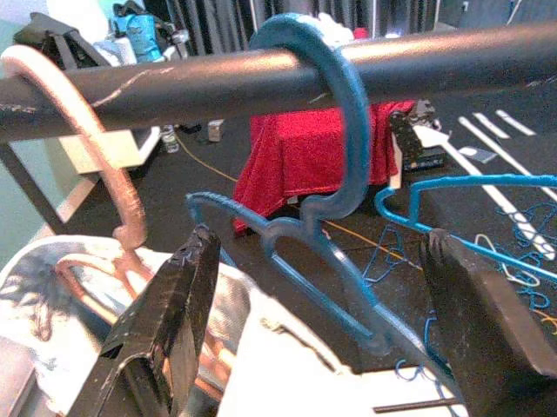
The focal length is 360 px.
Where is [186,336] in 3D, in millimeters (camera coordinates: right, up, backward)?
(-20, -27, -76)

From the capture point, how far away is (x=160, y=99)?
0.114 m

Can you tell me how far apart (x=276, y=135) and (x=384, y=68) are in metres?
1.072

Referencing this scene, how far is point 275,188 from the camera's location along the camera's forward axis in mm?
1220

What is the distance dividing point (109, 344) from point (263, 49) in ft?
0.309

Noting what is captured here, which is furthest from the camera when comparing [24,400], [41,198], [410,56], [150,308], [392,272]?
[392,272]

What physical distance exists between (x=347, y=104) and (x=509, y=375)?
77 millimetres

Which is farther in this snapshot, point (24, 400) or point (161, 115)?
point (24, 400)

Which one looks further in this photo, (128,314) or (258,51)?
(258,51)

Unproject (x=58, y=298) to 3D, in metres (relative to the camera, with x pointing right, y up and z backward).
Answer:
(-0.144, -0.058, -0.228)

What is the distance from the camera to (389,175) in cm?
117.3

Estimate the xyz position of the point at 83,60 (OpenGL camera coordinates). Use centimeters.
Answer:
(-87.8, 66.3, -156.2)

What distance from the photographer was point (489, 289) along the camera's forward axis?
0.240 ft

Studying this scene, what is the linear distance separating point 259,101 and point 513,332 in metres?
0.092

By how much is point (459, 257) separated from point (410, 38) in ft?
0.223

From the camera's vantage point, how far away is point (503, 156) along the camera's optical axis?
1.501 meters

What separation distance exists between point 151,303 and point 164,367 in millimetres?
13

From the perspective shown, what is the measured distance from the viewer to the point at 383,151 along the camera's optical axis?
3.772 ft

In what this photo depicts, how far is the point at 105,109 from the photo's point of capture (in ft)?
0.369

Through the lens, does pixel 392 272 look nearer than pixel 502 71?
No

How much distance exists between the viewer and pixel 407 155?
110.8cm

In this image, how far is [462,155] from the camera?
1558 mm

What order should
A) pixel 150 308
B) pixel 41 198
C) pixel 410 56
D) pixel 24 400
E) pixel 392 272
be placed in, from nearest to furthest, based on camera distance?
pixel 150 308
pixel 410 56
pixel 41 198
pixel 24 400
pixel 392 272
